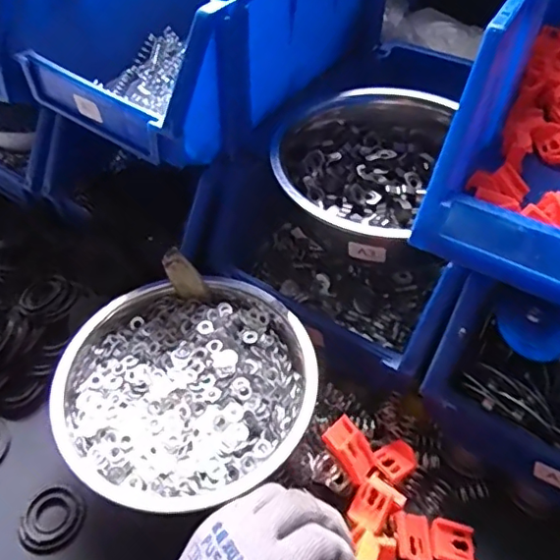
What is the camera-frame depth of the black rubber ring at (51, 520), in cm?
39.8
